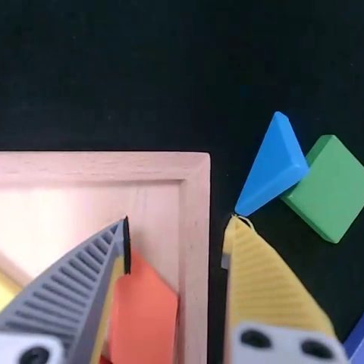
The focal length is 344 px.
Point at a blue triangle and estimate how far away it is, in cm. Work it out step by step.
Pixel: (272, 164)
Edges: (254, 161), (300, 180)
Apparent size = √((300 - 254)² + (180 - 161)²) = 50 px
Physical size ≈ 2.0 cm
Distance = focal length · physical size / apparent size = 344 · 2.0 / 50 = 13.8 cm
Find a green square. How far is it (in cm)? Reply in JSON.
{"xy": [330, 187], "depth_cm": 15.2}
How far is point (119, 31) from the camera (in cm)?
12.7
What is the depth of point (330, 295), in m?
0.169
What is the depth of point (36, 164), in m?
0.124
